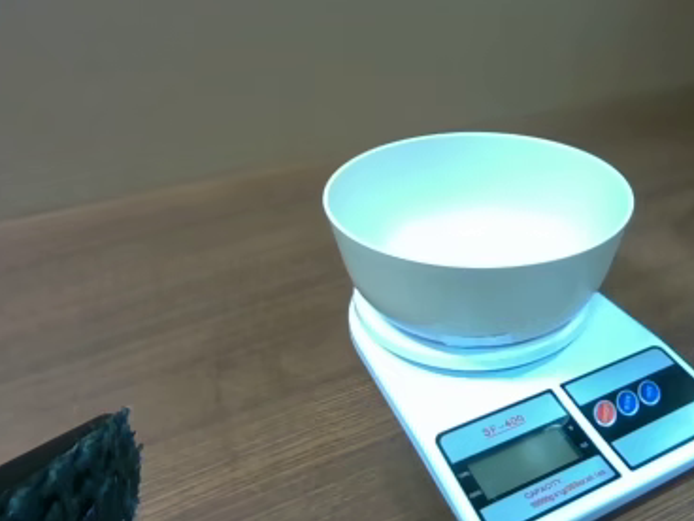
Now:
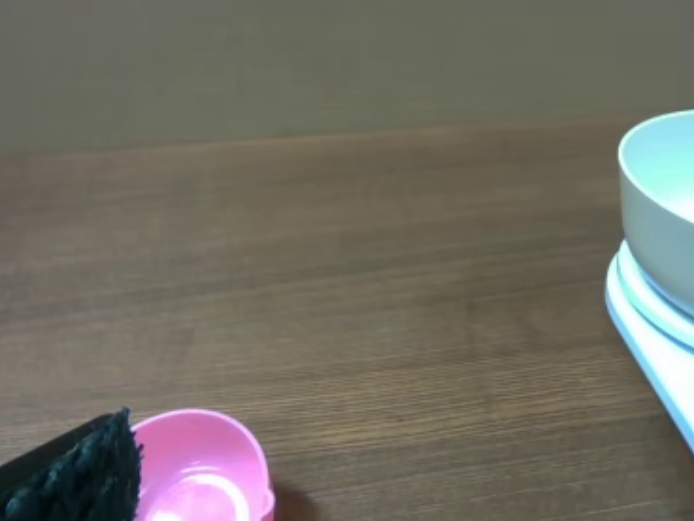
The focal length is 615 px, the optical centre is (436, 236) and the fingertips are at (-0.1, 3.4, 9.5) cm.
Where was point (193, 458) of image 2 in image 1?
out of view
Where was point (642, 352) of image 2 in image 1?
[378, 376]
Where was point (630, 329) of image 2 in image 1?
[369, 356]
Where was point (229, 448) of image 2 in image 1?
out of view
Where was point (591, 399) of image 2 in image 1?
[337, 432]
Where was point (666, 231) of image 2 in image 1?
[371, 264]
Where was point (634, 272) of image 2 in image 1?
[364, 303]
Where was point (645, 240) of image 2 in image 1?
[359, 275]
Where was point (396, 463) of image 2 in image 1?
out of view
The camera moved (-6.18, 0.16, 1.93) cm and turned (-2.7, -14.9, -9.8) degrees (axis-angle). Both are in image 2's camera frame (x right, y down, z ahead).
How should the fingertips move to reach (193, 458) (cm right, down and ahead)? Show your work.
Same point in image 1: out of view, so can't triangulate
Depth: about 25.1 cm
Right of the camera = (x - centre x) * depth / focal length = (193 - 436) * 25.1 / 615 = -9.9 cm
Down from the camera = (y - centre y) * depth / focal length = (458 - 236) * 25.1 / 615 = 9.1 cm
From the fingertips = (right, down, depth) - fingertips = (-9.9, 9.1, 25.1) - (-0.1, 3.4, 9.5) = (-9.8, 5.7, 15.6) cm
Between the fingers? no
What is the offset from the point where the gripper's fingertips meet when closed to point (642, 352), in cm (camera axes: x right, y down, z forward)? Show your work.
Same point in image 1: (378, 376)
Lens distortion: small
Corrected for the turn = (378, 376) rotated by (2.7, 14.9, 9.8) degrees = (517, 348)
Shift in x = 517 - 642 = -125 px
Pixels from centre = 517 - 436 = 81 px
Depth = (focal length * move right - pixels from centre * move ahead) / shift = (615 * (-6.18) - 81 * 1.93) / (-125) = (-3800.7 - 156.33) / (-125) = -3957.03 / (-125) = 31.7 cm
Right of the camera = (x - centre x) * depth / focal length = (642 - 436) * 31.7 / 615 = 10.6 cm
Down from the camera = (y - centre y) * depth / focal length = (352 - 236) * 31.7 / 615 = 6.0 cm
From the fingertips = (right, down, depth) - fingertips = (10.6, 6.0, 31.7) - (-0.1, 3.4, 9.5) = (10.7, 2.6, 22.2) cm
Between the fingers? no
